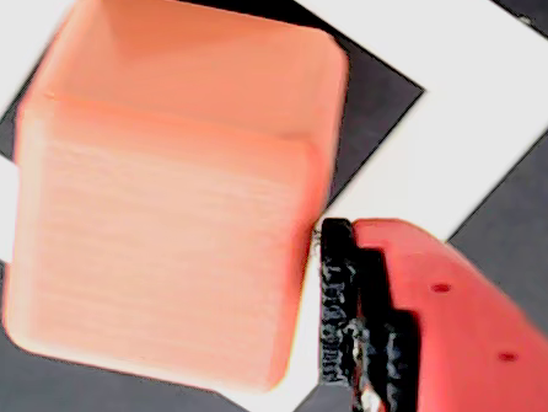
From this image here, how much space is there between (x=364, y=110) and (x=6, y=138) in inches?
1.59

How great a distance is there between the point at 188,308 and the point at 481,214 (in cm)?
3.7

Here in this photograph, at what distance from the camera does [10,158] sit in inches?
3.63

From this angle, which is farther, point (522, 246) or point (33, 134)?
point (522, 246)

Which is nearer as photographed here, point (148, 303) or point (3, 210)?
point (148, 303)

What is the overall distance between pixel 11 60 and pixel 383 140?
4.1 cm

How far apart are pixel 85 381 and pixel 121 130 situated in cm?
5.1

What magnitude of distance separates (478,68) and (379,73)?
0.034 ft

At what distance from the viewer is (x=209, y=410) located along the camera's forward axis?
10.2cm

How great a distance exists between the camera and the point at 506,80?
82 millimetres

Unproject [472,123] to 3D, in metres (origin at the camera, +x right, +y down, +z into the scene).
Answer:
(0.021, -0.009, 0.084)

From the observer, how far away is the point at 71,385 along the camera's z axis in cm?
10.3

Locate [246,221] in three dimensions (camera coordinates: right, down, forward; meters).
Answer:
(-0.002, 0.001, 0.063)

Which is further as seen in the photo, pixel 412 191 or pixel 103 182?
pixel 412 191

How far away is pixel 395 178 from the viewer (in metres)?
0.088

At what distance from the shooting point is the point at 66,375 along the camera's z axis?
0.103 m

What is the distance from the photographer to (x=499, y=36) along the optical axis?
0.080 m

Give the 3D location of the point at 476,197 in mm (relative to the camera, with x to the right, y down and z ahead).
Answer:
(22, -1, 87)

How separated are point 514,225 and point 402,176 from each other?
0.014 m

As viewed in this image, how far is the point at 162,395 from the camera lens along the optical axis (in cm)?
10.2

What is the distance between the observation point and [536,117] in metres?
0.083
